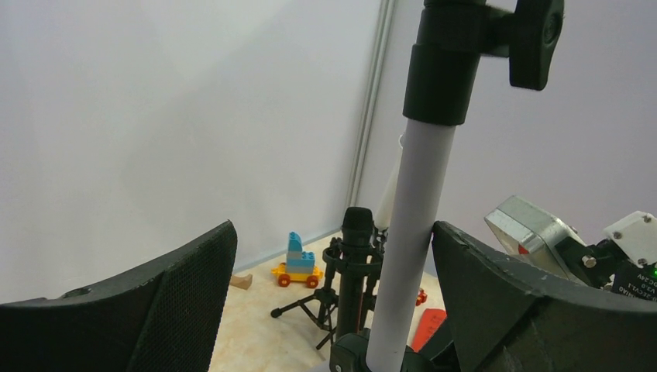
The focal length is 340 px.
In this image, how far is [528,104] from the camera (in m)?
0.753

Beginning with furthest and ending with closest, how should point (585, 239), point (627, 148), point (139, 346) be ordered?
point (585, 239), point (627, 148), point (139, 346)

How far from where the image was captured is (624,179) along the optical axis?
2.186 feet

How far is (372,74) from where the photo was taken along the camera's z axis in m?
0.985

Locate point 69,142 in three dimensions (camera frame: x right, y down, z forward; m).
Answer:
(-0.390, -0.065, 0.487)

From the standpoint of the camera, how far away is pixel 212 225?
28.72 inches

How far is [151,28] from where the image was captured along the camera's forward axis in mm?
523

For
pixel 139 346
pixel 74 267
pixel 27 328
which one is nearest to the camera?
pixel 27 328

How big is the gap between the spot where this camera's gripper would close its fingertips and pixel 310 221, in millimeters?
850

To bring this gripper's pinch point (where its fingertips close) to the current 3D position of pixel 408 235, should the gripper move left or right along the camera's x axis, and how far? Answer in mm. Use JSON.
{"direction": "right", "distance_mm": 31}

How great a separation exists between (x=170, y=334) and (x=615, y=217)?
2.842 feet

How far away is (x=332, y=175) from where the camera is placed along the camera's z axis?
1.010 metres

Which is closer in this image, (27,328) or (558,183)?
(27,328)

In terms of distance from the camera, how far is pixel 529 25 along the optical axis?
10.1 cm

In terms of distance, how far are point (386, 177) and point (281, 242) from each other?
1.207 feet

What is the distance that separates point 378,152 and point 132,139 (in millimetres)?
672

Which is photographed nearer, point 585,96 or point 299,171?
point 585,96

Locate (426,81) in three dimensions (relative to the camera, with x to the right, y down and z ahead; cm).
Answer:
(3.1, -3.5, 11.3)

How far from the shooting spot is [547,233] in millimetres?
167

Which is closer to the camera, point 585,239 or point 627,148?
point 627,148

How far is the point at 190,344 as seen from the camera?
0.329ft

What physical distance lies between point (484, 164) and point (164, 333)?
34.08 inches

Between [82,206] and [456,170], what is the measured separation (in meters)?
0.809

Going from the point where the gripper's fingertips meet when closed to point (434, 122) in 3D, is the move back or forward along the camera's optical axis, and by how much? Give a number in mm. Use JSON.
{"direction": "back", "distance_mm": 32}

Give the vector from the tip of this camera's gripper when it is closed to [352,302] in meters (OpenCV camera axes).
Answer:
(0.027, 0.154, 0.350)

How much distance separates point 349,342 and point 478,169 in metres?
0.758

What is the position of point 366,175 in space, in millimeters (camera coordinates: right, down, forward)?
(103, -34, 1072)
